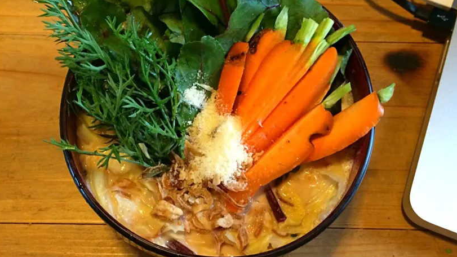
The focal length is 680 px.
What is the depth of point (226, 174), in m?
0.325
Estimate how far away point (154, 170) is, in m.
0.336
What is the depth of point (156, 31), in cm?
35.7
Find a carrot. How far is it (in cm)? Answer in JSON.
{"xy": [273, 79], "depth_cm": 34.0}
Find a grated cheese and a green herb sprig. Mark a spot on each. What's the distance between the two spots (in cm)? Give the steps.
Grated cheese: pixel (216, 145), depth ≈ 32.7 cm
Green herb sprig: pixel (116, 82), depth ≈ 33.6 cm
Offset across the image ≈ 5.9 cm
Depth offset = 33.6 − 32.7 = 0.9 cm
Total distance = √(offset across the image² + depth offset²) = √(5.9² + 0.9²) = 6.0 cm
